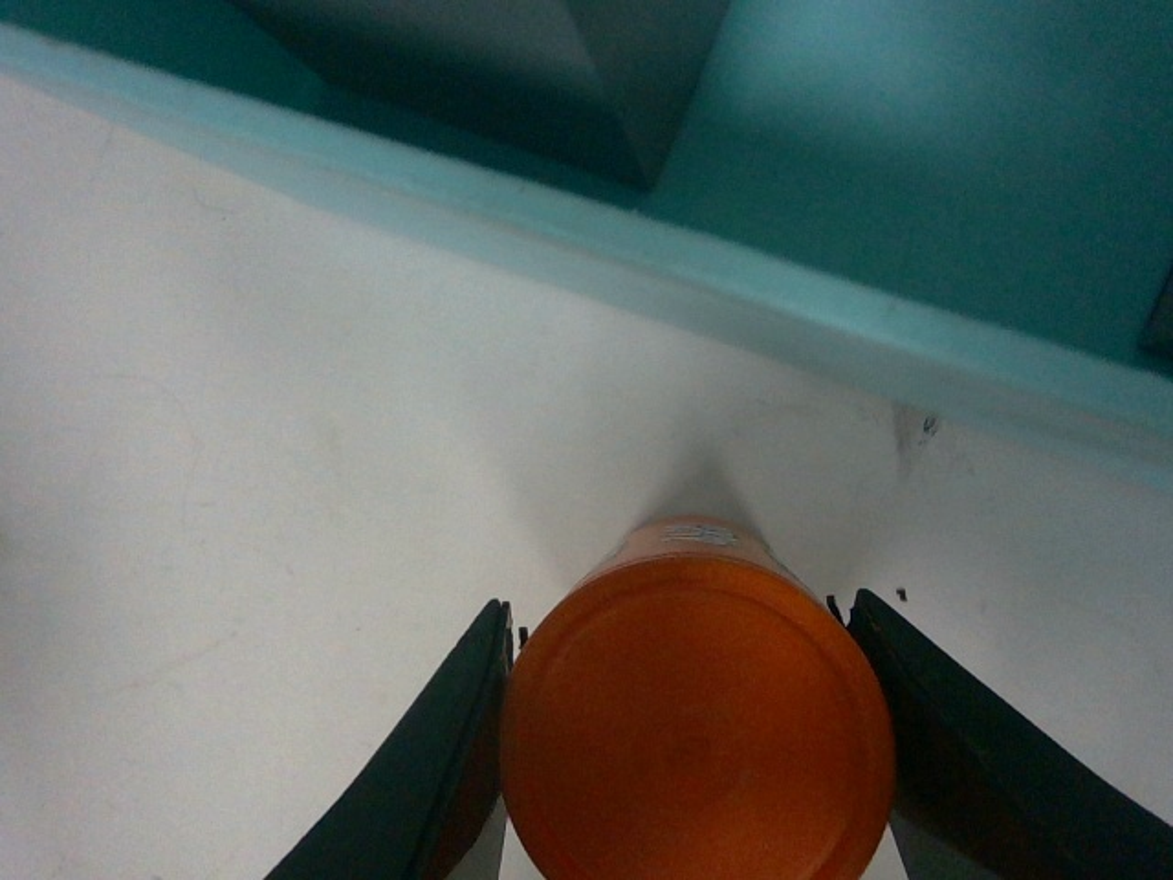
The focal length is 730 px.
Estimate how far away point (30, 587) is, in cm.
20.0
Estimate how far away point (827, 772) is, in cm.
7.8
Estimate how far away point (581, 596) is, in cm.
8.3
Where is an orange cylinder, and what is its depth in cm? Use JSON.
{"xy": [699, 728], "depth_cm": 8.0}
